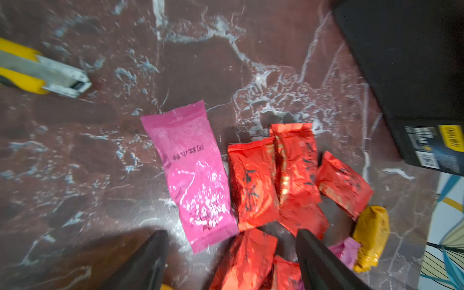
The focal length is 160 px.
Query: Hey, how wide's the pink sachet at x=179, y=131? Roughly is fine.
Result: 2 in
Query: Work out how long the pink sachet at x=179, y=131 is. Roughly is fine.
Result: 5 in
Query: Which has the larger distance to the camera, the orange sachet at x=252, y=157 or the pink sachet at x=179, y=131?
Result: the orange sachet
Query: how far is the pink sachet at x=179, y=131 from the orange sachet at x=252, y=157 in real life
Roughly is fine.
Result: 3 in
